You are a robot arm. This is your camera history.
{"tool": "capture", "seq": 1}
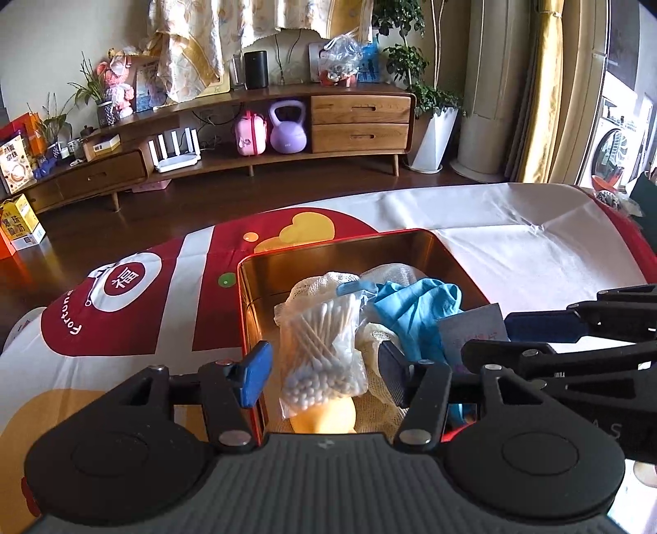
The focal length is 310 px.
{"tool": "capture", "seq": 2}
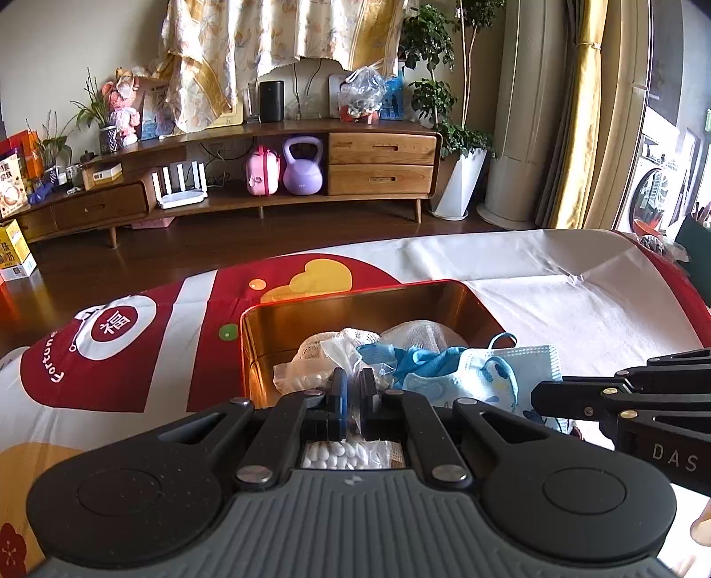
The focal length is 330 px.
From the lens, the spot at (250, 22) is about 40.7 inches away.
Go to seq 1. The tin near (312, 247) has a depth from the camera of 10.1 inches.
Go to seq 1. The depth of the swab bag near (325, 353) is 6.4 inches.
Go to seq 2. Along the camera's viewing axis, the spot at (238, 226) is 58.0 inches out.
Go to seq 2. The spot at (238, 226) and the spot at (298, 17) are 40.4 inches apart.
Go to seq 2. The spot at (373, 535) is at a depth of 1.7 inches.
